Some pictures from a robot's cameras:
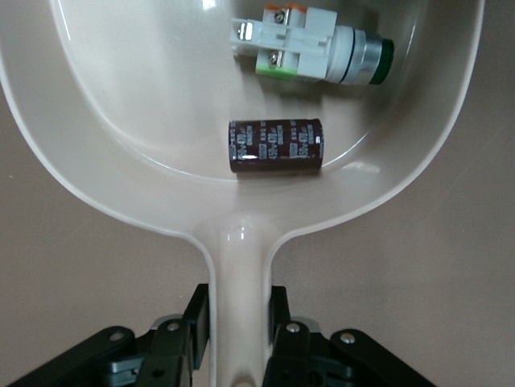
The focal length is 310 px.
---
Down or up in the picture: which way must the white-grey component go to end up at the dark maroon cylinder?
Down

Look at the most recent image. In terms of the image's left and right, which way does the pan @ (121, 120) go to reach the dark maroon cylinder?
Right

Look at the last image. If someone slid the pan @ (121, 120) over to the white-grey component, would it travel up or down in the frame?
Up

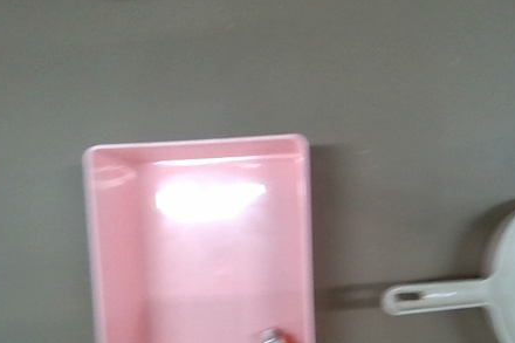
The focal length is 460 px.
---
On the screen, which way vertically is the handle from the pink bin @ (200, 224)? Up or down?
Down

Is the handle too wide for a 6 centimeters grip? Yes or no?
No

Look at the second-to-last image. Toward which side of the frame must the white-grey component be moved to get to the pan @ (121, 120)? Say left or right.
Left

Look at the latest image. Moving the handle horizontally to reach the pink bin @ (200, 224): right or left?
Left

